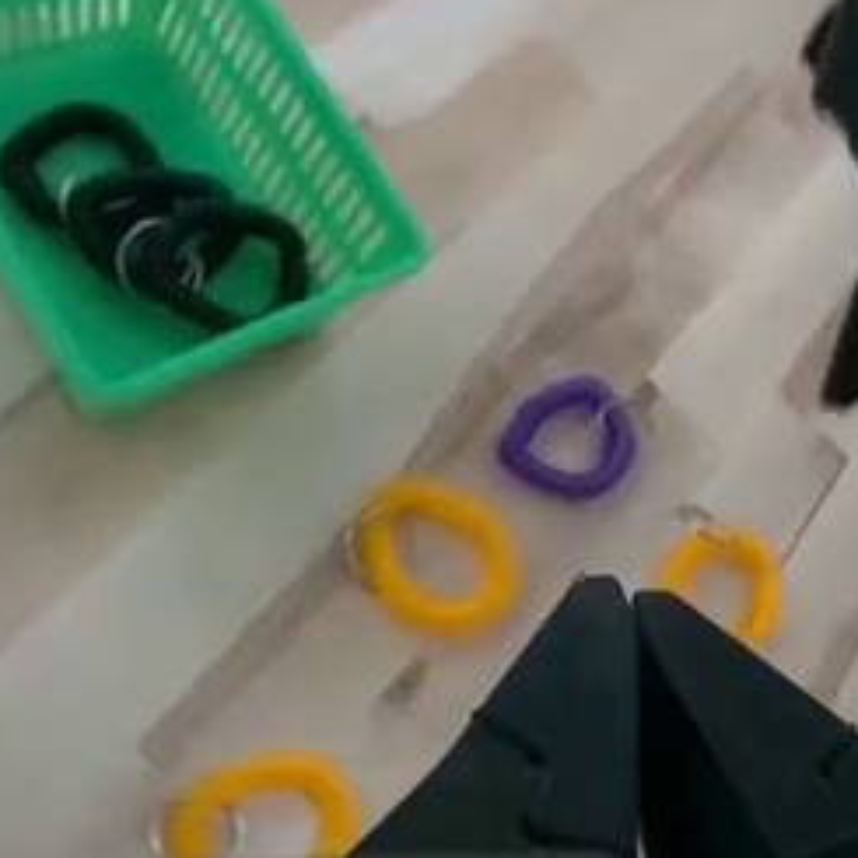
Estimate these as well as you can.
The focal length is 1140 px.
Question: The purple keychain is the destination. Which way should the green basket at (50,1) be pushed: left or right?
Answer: right

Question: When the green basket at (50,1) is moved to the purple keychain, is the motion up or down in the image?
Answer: down

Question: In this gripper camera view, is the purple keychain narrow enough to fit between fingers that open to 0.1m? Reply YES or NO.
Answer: YES

